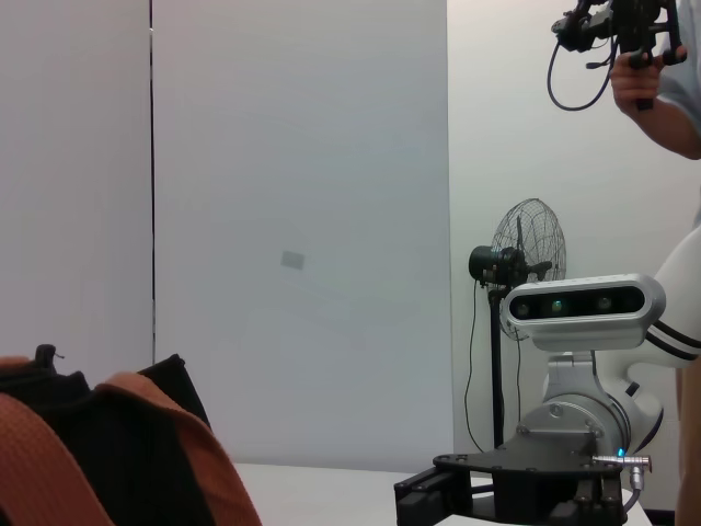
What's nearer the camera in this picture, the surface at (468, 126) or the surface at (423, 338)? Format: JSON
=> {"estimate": "surface at (423, 338)"}
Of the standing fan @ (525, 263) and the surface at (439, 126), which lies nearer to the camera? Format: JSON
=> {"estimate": "surface at (439, 126)"}
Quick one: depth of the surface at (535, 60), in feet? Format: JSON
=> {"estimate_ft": 8}
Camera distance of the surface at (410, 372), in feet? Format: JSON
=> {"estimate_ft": 3}
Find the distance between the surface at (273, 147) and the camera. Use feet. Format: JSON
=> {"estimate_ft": 3}
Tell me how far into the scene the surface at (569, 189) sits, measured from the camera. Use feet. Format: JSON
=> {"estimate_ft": 8}
